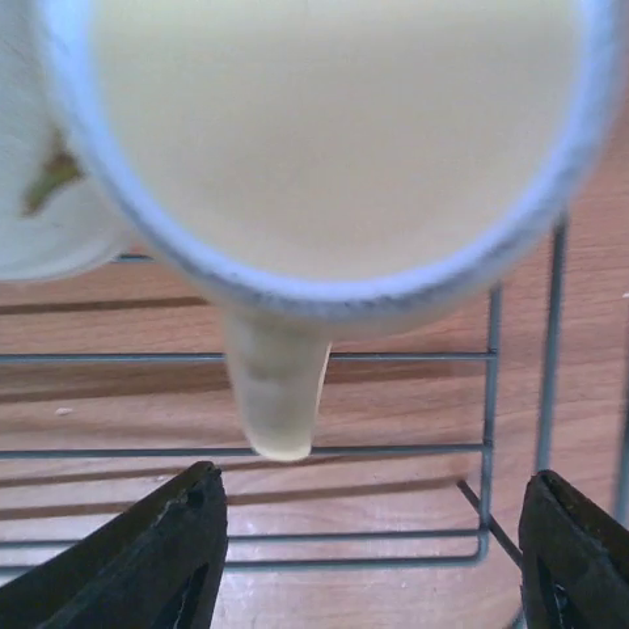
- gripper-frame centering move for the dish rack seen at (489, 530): 4.4 cm to the right / 9.3 cm down
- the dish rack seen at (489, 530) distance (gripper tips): 12.3 cm
